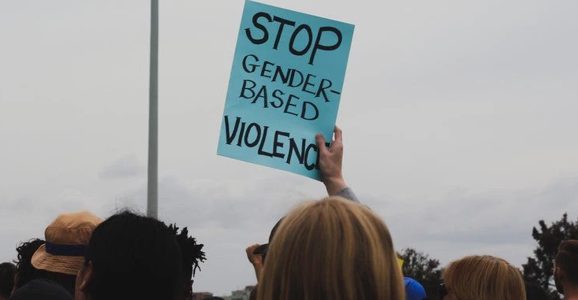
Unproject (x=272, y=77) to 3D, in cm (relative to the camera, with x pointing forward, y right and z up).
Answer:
(498, -9, 38)

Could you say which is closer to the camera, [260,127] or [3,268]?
[260,127]

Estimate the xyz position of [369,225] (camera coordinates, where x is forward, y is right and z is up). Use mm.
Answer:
(2133, 182, -170)

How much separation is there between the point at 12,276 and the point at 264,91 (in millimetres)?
2593

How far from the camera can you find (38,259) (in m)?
4.06

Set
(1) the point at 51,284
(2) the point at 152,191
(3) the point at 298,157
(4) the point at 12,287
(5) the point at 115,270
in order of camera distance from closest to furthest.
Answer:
(5) the point at 115,270 < (1) the point at 51,284 < (3) the point at 298,157 < (4) the point at 12,287 < (2) the point at 152,191

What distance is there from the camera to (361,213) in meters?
2.15

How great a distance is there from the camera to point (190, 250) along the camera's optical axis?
499cm

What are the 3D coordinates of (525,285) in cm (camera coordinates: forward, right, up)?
(426, 106, -61)

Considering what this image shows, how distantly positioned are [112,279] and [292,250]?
746mm

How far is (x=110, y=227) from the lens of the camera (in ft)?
9.03

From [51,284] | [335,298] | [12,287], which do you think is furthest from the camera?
[12,287]

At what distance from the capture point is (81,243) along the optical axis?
13.5ft

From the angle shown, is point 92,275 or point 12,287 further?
point 12,287

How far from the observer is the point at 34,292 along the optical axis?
11.7 feet

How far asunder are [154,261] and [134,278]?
82mm

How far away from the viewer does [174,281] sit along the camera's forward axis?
8.97 feet

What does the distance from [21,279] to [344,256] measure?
273 cm

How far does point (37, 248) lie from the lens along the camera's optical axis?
4.49 metres

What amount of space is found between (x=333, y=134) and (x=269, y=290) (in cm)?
287

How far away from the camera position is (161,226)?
111 inches

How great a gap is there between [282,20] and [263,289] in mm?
3077

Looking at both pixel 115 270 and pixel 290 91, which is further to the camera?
pixel 290 91
